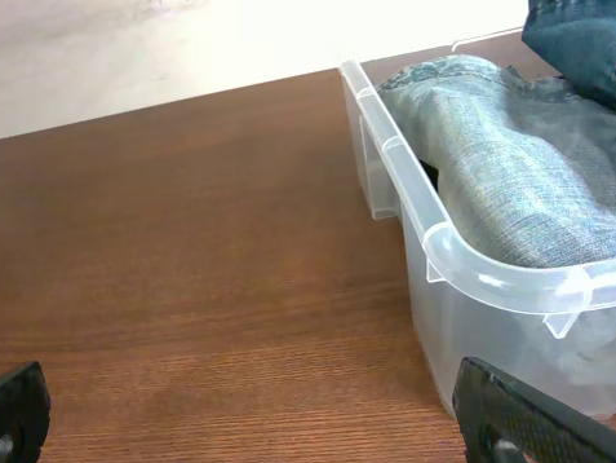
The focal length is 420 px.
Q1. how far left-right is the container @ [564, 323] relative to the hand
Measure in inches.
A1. About 3.6 in right.

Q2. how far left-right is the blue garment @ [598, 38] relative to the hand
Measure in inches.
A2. About 7.1 in right.

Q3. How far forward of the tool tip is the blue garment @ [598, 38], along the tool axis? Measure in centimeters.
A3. Approx. 16.9 cm.

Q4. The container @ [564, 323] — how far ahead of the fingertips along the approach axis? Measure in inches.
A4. It's 1.0 in.

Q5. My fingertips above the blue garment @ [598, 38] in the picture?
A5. No.

